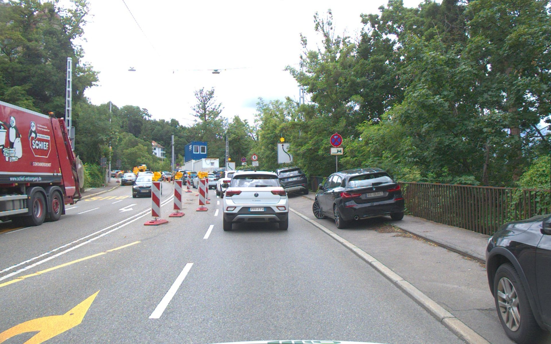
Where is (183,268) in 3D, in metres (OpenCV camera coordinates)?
(-1.58, 1.55, 7.59)

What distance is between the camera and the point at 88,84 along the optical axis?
1982 inches

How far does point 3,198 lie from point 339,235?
8.97 meters

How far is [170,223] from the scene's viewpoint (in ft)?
47.4

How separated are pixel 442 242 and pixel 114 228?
9161mm

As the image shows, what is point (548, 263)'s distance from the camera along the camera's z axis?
3.52 meters

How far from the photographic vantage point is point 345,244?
981cm

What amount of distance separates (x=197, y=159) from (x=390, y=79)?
50828 millimetres

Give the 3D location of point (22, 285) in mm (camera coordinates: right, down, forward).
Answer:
(-3598, 1545, 6471)

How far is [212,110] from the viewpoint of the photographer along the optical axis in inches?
3030

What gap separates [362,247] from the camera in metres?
9.02

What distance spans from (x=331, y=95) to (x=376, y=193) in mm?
19748

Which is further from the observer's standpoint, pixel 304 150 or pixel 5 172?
pixel 304 150

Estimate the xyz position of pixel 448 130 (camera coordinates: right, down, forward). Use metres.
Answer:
(5.73, -1.28, 15.76)

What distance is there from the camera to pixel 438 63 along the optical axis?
1618 centimetres

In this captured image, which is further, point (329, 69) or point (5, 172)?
point (329, 69)

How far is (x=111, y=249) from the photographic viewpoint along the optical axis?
9554mm

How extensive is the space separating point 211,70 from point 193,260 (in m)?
27.0

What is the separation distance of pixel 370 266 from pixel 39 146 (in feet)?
39.0

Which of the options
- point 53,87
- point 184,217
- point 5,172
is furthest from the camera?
point 53,87

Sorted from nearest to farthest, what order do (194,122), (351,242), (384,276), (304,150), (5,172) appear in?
(384,276), (351,242), (5,172), (304,150), (194,122)

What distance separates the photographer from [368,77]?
98.0ft
